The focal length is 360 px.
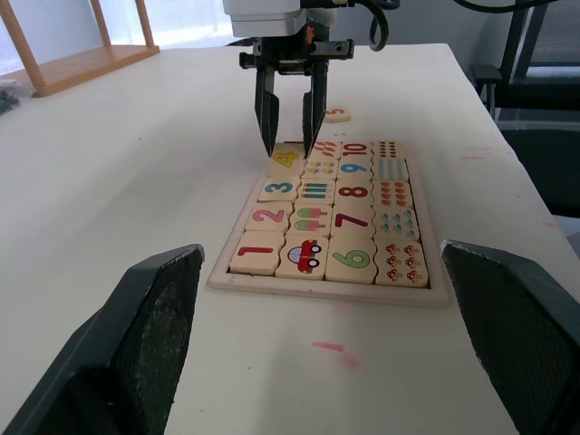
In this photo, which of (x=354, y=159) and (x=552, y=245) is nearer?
(x=552, y=245)

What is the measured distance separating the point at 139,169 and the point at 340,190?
0.20 m

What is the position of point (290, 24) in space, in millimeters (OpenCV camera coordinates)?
(-1, -126, 232)

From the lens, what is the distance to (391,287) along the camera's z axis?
0.20 m

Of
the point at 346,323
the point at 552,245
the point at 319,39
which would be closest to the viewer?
the point at 346,323

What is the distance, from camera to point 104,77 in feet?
2.12

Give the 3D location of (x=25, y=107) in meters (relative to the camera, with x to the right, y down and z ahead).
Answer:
(-0.403, -0.162, 0.525)

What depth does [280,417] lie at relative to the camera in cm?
14.6

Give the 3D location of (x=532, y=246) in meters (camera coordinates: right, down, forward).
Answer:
(0.152, 0.020, 0.223)

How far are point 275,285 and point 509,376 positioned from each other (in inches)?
5.46

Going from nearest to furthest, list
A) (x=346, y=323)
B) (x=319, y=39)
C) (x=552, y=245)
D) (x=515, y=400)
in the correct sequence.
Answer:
(x=515, y=400) < (x=346, y=323) < (x=552, y=245) < (x=319, y=39)

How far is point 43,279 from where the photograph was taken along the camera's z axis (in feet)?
0.72

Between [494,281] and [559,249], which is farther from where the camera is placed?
[559,249]

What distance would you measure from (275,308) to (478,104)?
14.74 inches

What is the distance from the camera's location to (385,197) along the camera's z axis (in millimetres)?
264

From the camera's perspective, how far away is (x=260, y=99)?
11.95 inches

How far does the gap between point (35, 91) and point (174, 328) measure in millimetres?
656

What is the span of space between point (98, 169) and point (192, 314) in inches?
12.00

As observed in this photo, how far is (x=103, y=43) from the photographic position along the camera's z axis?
32.78 inches

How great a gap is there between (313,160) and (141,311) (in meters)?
0.26

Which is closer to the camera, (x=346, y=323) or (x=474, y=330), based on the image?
(x=474, y=330)

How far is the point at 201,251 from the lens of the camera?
4.13 inches

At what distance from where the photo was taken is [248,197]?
27.8 centimetres
